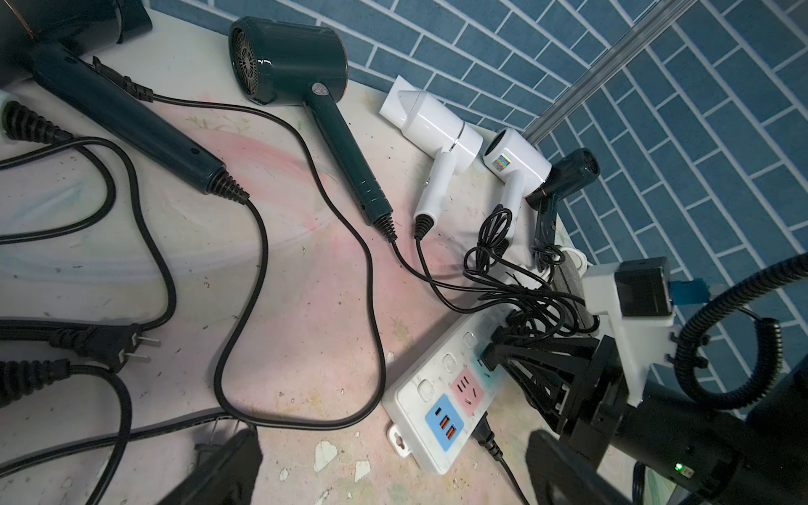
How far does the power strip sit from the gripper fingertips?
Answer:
18.1 centimetres
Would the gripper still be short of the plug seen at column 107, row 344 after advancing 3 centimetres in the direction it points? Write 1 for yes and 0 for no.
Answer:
1
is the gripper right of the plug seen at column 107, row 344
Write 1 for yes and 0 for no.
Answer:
1
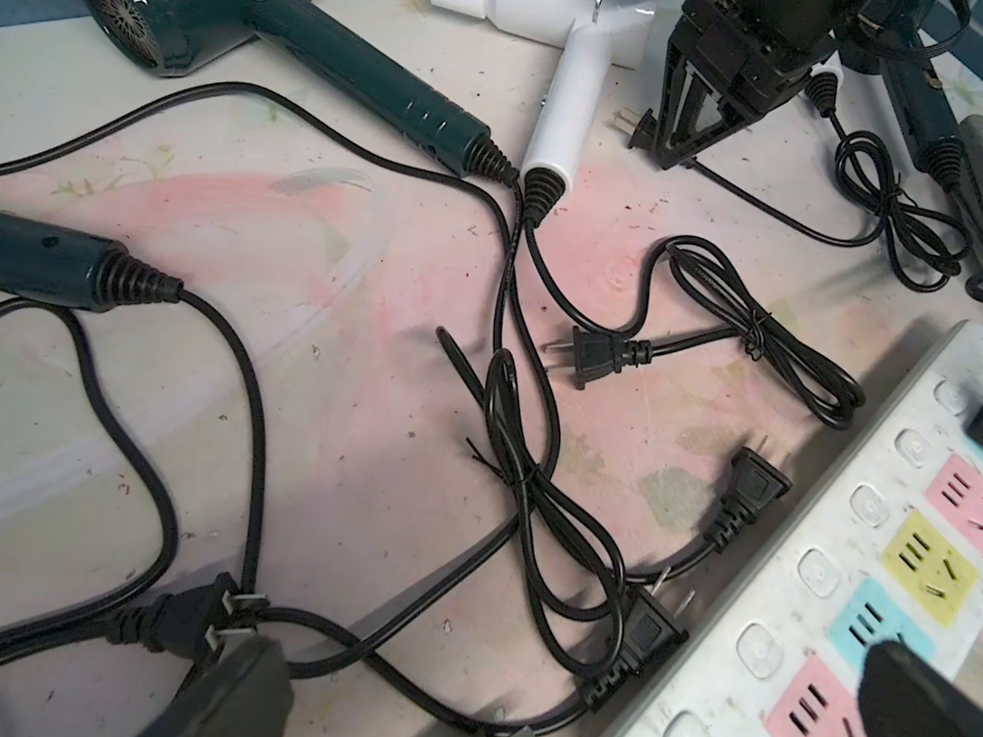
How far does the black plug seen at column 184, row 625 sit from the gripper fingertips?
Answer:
18.1 centimetres
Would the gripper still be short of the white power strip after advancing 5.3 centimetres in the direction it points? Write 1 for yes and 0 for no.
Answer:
1
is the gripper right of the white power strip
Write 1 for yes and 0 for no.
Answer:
0
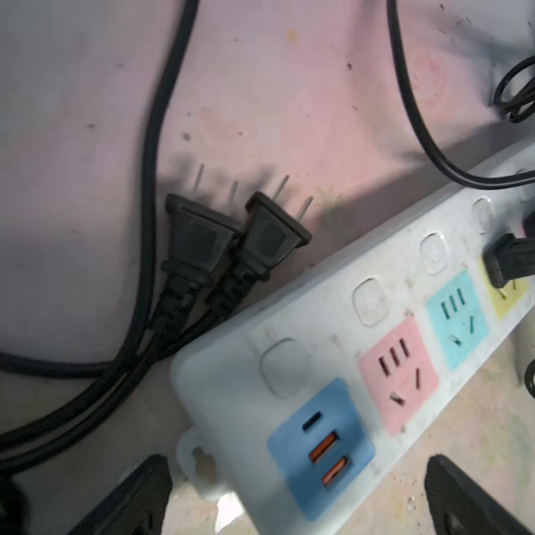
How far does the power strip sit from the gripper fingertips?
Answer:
2.0 centimetres
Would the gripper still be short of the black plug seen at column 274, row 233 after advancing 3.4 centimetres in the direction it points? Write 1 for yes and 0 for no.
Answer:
1
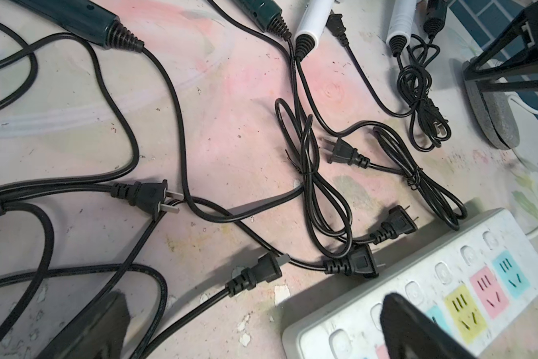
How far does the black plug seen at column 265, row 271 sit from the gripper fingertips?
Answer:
10.7 centimetres
